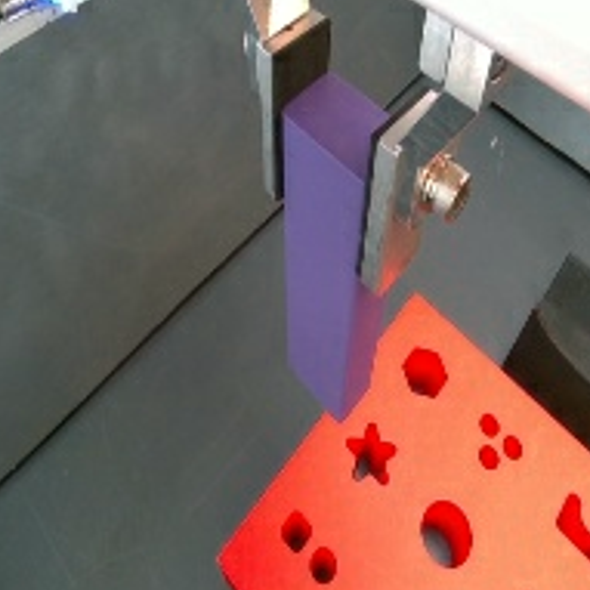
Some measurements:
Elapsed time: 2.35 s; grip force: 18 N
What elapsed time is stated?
It is 2.35 s.
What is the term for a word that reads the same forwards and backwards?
Such a word is called a palindrome.
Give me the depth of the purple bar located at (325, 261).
The camera is 15.7 cm from the purple bar located at (325, 261).
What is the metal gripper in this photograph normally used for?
It is normally used for grasping and holding objects so that they can be moved or positioned.
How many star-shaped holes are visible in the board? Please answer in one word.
One
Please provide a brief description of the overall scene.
A gripper with metal fingers holds a long bar upright above a dark grey surface. Beneath it lies a red-orange board with cut-out holes of various shapes, and a dark object is partly visible at the right edge.
